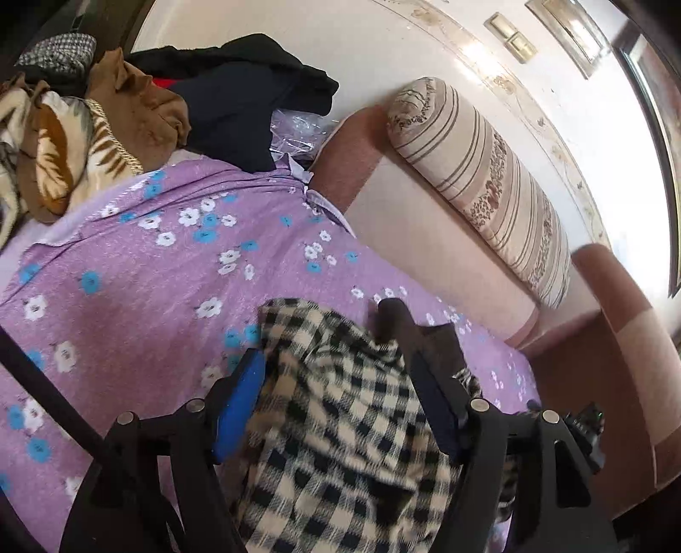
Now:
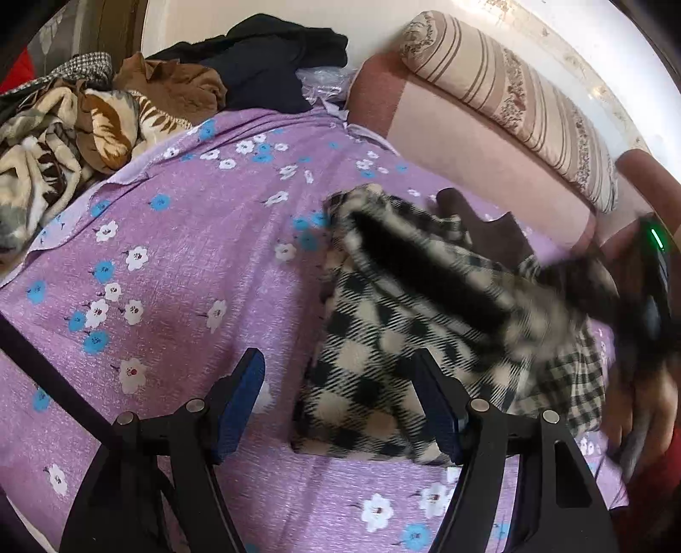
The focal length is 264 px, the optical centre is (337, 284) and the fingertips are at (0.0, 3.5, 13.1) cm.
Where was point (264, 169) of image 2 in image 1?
[203, 252]
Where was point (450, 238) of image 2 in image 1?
[382, 361]
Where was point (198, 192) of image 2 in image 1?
[129, 277]
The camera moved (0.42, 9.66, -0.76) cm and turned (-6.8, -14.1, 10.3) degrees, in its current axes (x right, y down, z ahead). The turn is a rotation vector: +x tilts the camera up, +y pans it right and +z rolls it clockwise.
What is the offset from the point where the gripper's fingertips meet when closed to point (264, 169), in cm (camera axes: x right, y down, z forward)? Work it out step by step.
Same point in image 1: (203, 252)
Lens distortion: too large to triangulate
Estimated depth ~ 29.6 cm
Right of the camera ~ -9.2 cm
Down from the camera ~ -14.3 cm
From the fingertips = (right, down, depth) - fingertips = (-9.2, -14.3, 29.6) - (0.0, 3.5, 13.1) = (-9.2, -17.8, 16.5) cm
Is that point where the fingertips would close? no
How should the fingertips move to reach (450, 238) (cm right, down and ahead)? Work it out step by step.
Same point in image 1: (382, 361)
Lens distortion: too large to triangulate
Estimated depth ~ 28.5 cm
Right of the camera ~ 13.1 cm
Down from the camera ~ -5.3 cm
From the fingertips = (right, down, depth) - fingertips = (13.1, -5.3, 28.5) - (0.0, 3.5, 13.1) = (13.1, -8.8, 15.4) cm
Is that point where the fingertips would close? no
